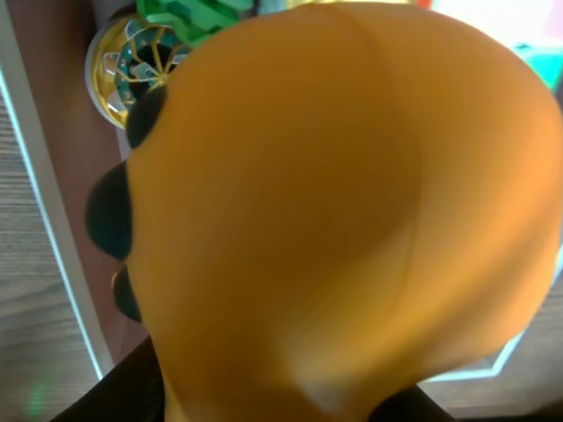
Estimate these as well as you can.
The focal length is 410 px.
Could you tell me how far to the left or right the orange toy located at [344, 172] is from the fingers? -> Right by 13 millimeters
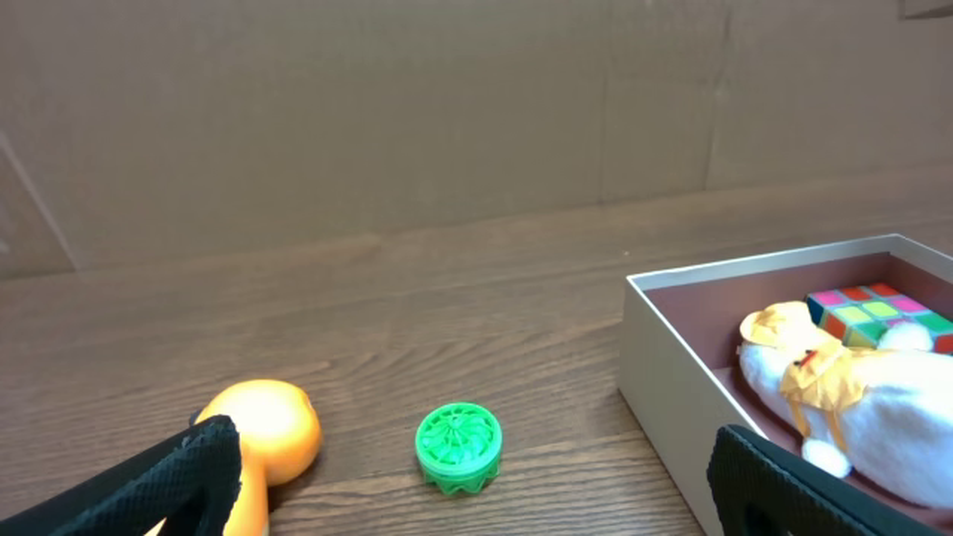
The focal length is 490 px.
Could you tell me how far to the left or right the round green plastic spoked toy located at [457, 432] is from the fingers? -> Left by 11 millimeters
